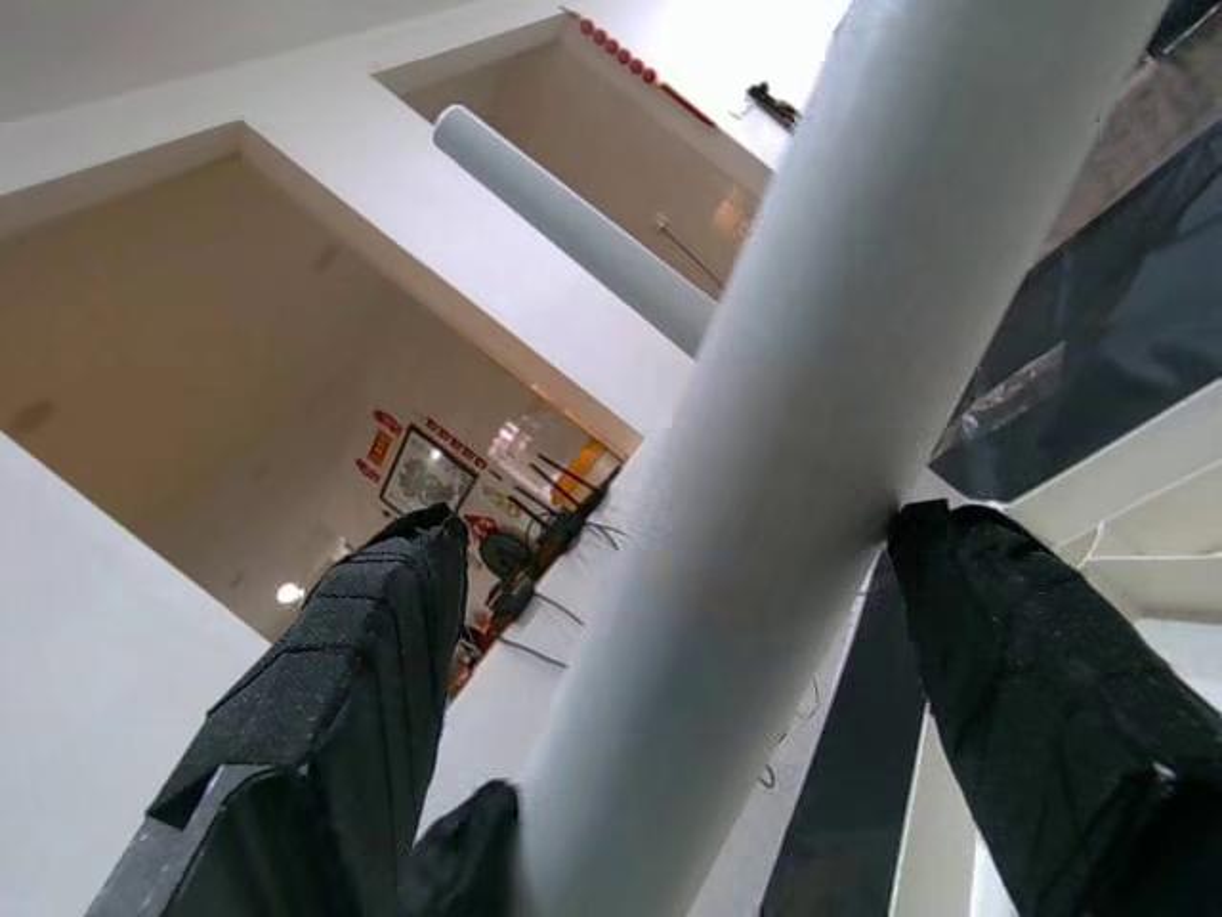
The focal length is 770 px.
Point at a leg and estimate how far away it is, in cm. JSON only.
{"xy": [841, 419], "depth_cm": 8.7}
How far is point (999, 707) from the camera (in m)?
0.076
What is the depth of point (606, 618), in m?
0.101
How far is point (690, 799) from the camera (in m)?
0.100
